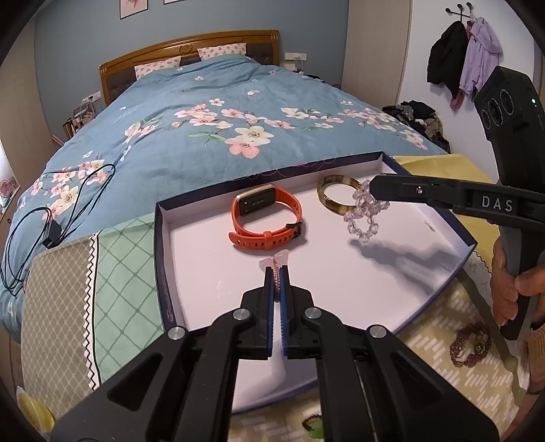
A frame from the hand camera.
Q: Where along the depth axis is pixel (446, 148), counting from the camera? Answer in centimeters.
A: 112.2 centimeters
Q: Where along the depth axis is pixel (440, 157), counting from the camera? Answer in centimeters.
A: 33.4 centimeters
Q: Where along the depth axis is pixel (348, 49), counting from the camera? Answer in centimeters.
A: 173.0 centimeters
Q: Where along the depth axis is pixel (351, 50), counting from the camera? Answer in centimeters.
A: 171.4 centimeters
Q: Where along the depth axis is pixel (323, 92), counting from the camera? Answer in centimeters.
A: 93.7 centimeters
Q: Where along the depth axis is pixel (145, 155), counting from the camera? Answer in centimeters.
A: 38.6 centimeters
